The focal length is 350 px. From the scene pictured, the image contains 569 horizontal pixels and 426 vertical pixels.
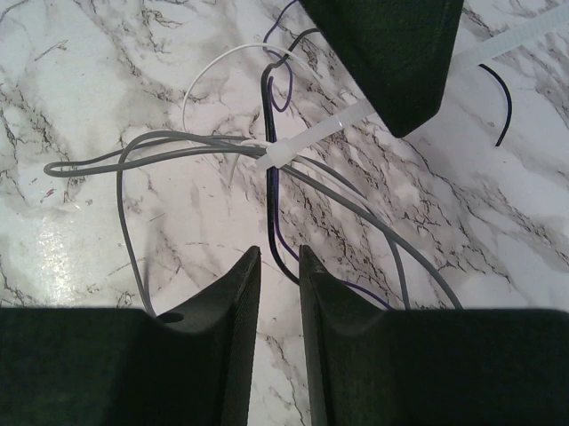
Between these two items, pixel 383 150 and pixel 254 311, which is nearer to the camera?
pixel 254 311

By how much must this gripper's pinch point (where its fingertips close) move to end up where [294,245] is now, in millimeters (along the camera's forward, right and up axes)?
(77, 11, -2)

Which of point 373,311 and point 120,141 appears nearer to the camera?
point 373,311

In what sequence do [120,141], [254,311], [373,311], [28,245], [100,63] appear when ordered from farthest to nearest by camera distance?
[100,63], [120,141], [28,245], [254,311], [373,311]

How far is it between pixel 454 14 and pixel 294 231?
16.6 centimetres

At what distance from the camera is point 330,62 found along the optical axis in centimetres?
28.3

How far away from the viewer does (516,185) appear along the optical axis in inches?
10.05

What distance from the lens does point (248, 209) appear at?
0.761 feet

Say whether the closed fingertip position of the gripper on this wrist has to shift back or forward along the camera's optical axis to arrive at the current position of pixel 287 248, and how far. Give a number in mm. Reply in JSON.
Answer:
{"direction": "forward", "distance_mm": 76}

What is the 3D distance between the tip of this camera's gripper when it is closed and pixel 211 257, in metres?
0.082

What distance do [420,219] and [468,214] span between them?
1.45 inches

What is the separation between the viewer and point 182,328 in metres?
0.066

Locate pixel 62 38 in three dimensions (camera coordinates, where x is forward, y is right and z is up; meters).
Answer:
(0.271, -0.175, 0.138)

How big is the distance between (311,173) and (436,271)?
10.5cm

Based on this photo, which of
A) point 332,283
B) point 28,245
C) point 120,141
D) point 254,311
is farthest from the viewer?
point 120,141

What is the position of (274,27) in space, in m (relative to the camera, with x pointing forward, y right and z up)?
(0.292, -0.010, 0.157)

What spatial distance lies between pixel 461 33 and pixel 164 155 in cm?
27.7

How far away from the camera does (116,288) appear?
20.7cm

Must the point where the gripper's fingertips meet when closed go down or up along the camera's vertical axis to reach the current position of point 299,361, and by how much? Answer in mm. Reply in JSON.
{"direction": "down", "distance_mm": 67}

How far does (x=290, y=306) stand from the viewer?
0.695ft

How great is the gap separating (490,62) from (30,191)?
0.368 m

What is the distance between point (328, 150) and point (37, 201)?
0.197 meters

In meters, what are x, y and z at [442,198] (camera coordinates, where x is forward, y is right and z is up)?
(0.247, 0.111, 0.012)

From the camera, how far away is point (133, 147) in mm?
242

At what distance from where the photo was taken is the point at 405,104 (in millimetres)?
84

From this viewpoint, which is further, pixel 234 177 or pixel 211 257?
pixel 234 177

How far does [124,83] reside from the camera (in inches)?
10.24
